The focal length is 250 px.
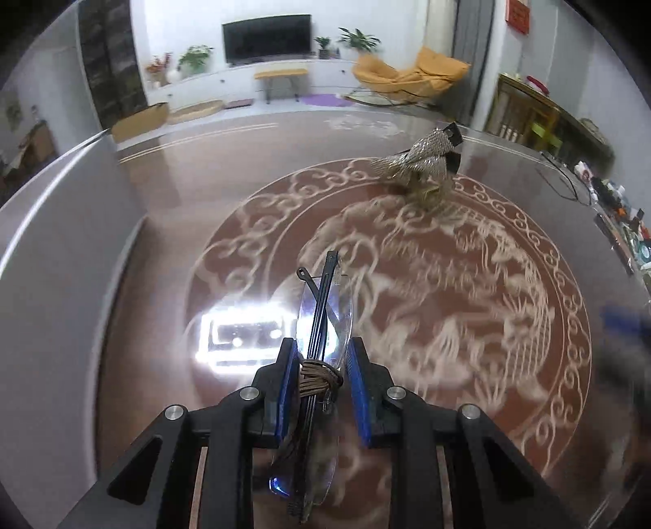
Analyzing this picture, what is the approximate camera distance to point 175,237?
19.5cm

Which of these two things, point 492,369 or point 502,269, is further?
point 502,269

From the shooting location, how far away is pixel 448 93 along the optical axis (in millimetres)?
1851

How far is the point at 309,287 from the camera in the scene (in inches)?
6.22

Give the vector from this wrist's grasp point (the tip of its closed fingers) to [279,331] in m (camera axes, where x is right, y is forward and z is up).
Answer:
(-0.023, 0.019, 0.006)

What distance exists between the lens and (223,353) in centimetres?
14.1

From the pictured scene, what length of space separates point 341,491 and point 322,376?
6.8 cm

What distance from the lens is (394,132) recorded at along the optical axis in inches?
12.78

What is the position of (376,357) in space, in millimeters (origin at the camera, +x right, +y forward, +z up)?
(34, 141, -43)

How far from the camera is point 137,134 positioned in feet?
5.590

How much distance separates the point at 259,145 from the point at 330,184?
0.136 m

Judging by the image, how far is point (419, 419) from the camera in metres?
0.062

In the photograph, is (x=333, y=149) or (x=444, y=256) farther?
(x=333, y=149)

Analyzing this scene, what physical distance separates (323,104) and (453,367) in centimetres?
238.3

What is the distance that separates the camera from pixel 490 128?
1.733 metres

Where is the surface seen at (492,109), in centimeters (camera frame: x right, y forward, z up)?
(173.2, 156.4, 173.1)

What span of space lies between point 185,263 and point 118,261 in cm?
7.2

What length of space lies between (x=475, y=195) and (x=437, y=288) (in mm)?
159

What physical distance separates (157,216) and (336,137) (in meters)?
0.247

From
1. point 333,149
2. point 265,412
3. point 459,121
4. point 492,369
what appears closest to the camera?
point 265,412

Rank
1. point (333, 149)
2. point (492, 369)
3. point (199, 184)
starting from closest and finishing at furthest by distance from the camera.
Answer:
point (492, 369) → point (199, 184) → point (333, 149)

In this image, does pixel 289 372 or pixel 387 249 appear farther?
pixel 387 249

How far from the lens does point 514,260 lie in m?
0.185

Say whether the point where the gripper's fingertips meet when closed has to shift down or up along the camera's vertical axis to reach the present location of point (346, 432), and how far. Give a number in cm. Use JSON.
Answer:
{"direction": "down", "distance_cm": 4.3}

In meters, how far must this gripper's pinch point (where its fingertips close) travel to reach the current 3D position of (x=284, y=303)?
0.043

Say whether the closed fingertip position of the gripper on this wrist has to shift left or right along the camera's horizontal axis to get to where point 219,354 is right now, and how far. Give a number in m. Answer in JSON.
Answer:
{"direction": "left", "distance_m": 0.060}

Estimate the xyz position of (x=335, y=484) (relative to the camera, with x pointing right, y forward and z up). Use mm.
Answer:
(9, 99, -104)
